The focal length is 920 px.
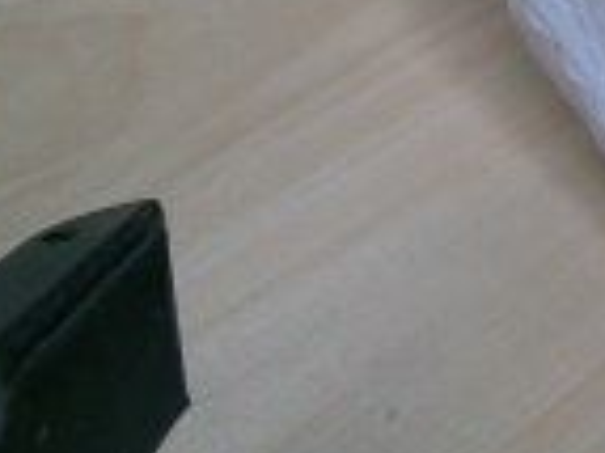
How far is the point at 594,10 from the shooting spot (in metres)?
0.186

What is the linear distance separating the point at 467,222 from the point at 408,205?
1.2 cm

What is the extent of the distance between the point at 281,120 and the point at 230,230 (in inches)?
0.99

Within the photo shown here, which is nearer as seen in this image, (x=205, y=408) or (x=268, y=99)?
(x=205, y=408)

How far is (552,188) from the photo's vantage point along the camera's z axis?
179mm

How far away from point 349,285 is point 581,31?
2.82 inches

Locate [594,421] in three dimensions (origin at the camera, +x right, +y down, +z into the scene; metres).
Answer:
(0.052, 0.035, 0.159)

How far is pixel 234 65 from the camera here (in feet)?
0.606

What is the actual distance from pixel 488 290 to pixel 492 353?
12mm

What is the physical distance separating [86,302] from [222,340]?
81 millimetres

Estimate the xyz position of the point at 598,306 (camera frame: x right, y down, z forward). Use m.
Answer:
(0.056, 0.016, 0.169)

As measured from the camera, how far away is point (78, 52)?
183 mm

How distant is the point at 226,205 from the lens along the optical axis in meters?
0.172

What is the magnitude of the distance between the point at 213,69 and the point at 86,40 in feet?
0.078

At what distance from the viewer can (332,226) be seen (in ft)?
0.563

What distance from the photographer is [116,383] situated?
88mm

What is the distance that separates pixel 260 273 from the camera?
16.7 centimetres

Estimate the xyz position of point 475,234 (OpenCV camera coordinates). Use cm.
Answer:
(3.3, 0.2, 17.3)

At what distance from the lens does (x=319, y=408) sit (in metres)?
0.157
